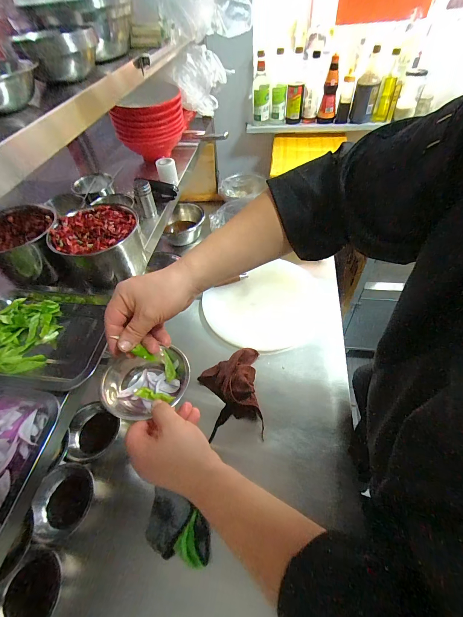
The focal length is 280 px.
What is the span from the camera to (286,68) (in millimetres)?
1027

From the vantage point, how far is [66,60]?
1.319 ft

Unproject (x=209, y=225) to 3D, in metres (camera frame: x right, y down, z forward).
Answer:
(-0.090, -0.336, 1.120)

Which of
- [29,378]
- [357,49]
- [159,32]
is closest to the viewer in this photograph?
[29,378]

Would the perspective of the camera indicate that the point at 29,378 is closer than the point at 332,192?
No

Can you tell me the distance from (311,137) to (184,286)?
1088 millimetres

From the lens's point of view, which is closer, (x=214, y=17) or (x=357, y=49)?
(x=214, y=17)

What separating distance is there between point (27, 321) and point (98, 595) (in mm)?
548

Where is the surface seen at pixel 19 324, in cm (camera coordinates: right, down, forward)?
(-36.5, 2.8, 48.0)

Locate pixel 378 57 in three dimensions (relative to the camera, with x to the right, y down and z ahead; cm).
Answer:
(51.4, -88.0, 97.3)

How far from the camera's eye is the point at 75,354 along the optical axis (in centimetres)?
46.7

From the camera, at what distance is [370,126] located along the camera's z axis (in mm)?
1107

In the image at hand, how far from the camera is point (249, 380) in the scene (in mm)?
671

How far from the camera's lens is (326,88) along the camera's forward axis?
102.8 centimetres

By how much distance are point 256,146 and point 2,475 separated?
147.1 centimetres

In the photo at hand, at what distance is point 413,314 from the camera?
31.0 cm

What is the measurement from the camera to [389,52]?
96.8 cm

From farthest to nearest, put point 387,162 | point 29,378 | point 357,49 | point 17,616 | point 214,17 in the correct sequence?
point 357,49, point 214,17, point 17,616, point 29,378, point 387,162

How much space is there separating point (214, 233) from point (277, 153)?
938 millimetres

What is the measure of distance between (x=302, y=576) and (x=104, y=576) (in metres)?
0.530

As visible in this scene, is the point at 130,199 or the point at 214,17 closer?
the point at 130,199

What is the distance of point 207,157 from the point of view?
119.7cm

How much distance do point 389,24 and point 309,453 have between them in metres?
1.383
